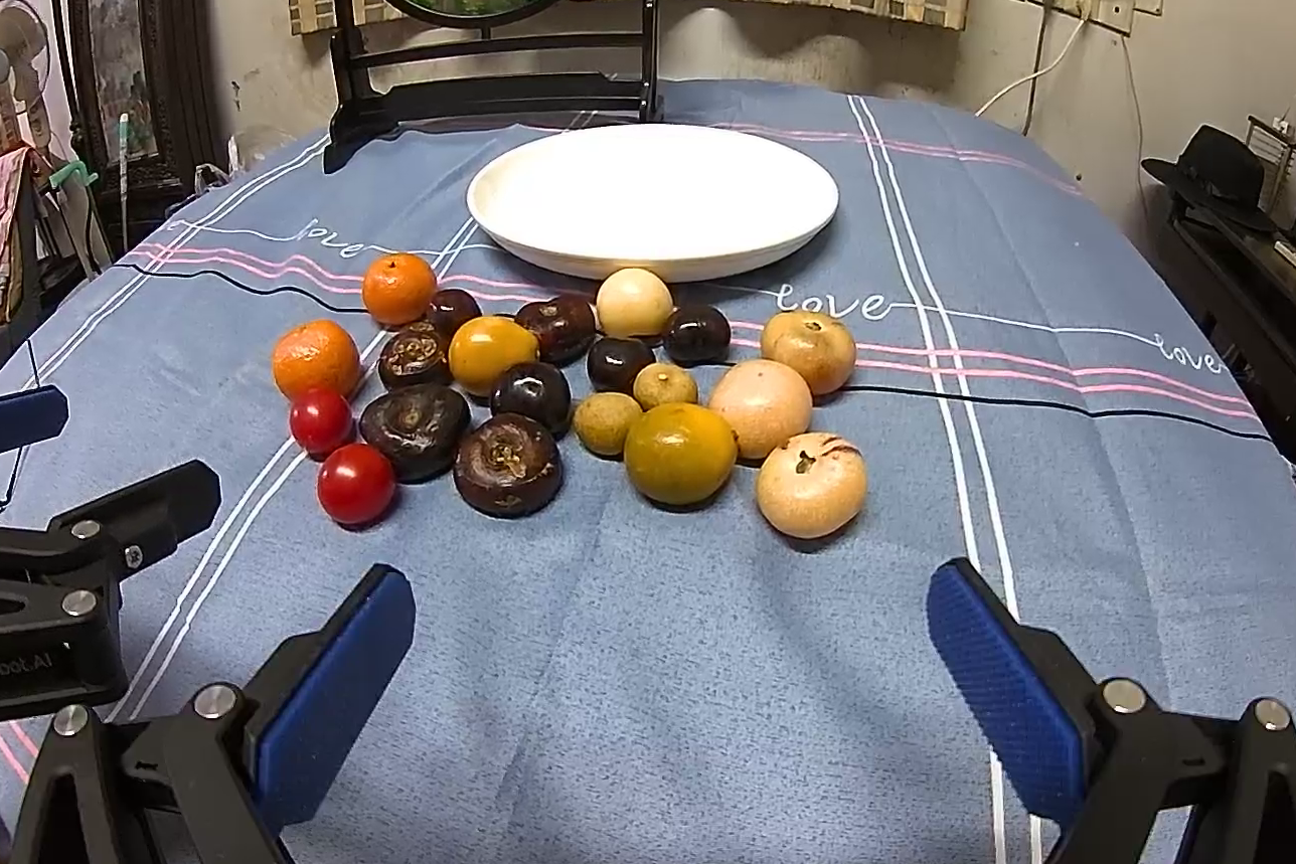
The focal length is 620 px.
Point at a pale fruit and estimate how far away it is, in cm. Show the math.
Position in the image: (812, 480)
Edges: (756, 485), (865, 485)
Apparent size = 865 − 756 = 109 px
Actual size ≈ 3.9 cm
Distance from the camera = focal length × actual size / apparent size = 620 × 3.9 / 109 = 22.2 cm
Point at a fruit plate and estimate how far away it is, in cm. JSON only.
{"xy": [689, 203], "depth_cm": 44.0}
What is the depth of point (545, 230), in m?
0.40
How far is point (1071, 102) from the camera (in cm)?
98.2
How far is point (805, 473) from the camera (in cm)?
21.4
